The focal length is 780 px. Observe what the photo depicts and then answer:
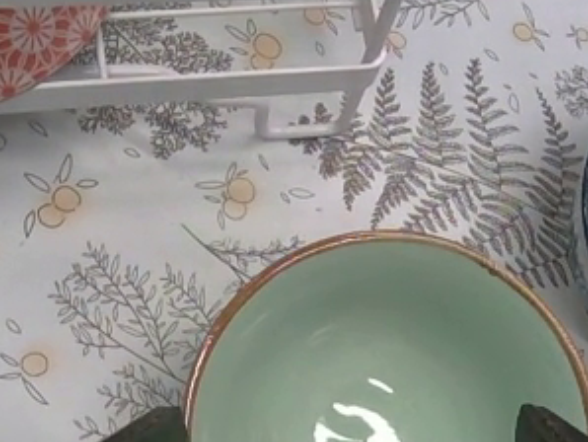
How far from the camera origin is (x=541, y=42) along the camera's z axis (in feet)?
1.078

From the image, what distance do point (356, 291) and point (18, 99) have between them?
0.113 m

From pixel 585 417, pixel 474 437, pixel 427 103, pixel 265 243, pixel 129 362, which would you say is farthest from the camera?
pixel 427 103

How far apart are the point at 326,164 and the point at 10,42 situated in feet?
0.393

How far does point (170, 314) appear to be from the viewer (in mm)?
271

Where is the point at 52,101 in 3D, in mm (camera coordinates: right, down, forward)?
(-71, -34, 242)

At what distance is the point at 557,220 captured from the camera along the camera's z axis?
303 mm

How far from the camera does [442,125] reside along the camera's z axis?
1.016 ft

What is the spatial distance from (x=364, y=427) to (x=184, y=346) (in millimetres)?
68

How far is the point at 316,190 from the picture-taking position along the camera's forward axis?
0.293 meters

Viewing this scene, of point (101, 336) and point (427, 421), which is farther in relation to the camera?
point (101, 336)

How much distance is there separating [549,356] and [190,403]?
0.348ft

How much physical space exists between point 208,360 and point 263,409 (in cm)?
3.4

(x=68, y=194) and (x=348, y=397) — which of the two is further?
(x=68, y=194)

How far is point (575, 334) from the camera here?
28.9 centimetres

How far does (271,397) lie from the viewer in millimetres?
232

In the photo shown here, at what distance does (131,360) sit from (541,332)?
5.34 inches

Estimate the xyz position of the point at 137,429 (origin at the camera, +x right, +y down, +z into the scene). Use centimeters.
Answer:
(-2.6, 3.4, 12.6)

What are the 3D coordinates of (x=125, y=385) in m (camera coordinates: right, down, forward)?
(-0.057, 0.056, 0.261)

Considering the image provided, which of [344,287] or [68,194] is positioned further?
[68,194]

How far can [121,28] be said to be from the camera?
303 millimetres

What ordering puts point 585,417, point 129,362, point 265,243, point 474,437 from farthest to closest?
point 265,243
point 129,362
point 474,437
point 585,417

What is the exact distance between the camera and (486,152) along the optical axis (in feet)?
1.013
